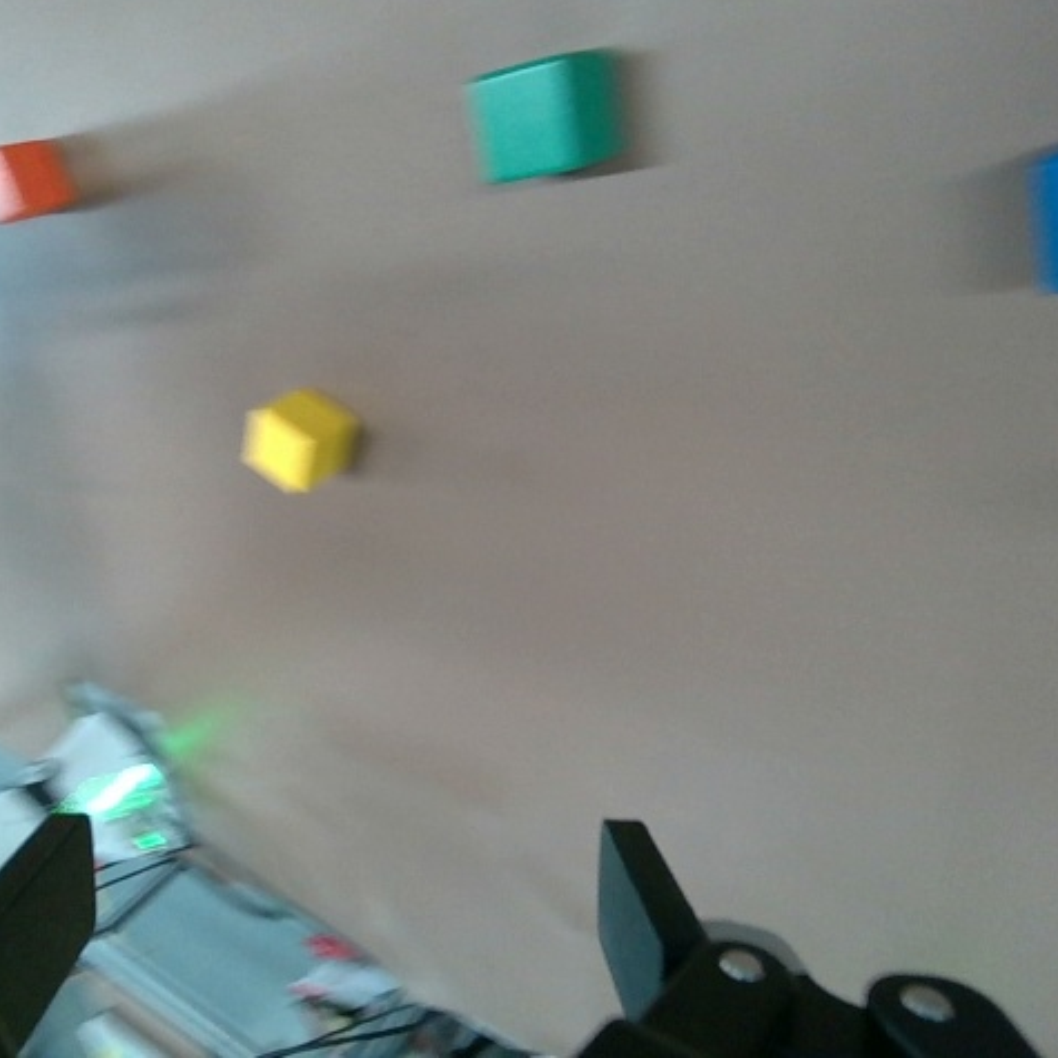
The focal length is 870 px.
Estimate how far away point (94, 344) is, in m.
0.768
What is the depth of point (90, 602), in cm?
101.4
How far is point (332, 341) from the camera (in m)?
0.597
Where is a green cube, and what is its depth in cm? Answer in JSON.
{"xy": [544, 112], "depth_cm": 38.9}
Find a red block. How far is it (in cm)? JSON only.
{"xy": [18, 179], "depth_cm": 67.3}
